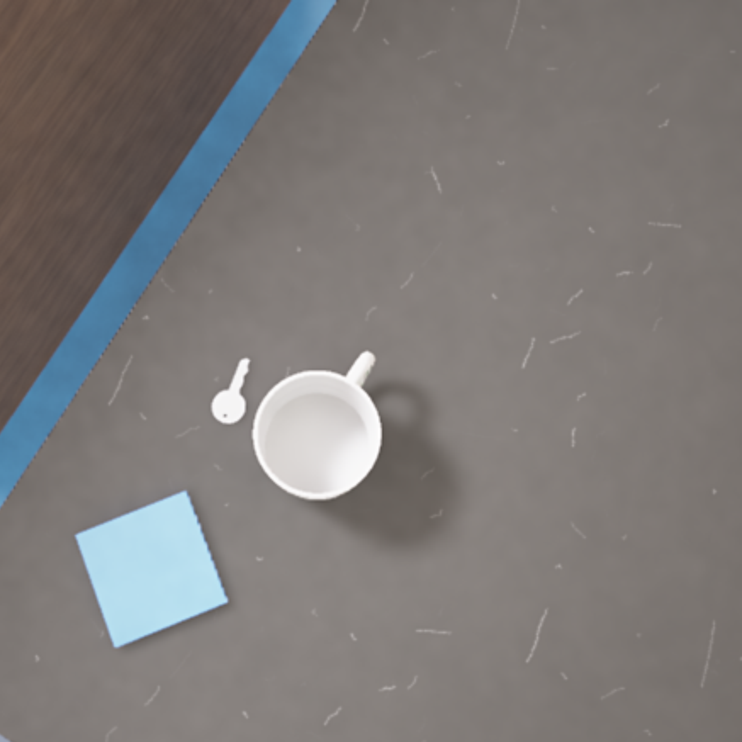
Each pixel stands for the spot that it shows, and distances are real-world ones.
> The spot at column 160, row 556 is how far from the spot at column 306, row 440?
0.144 meters
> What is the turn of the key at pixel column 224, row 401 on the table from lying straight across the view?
87°
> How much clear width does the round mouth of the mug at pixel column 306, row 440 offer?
0.085 meters
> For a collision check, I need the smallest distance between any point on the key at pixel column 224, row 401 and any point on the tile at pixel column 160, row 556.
0.062 meters
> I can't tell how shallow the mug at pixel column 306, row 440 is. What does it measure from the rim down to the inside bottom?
0.073 meters
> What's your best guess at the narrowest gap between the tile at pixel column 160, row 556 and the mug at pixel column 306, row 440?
0.066 meters
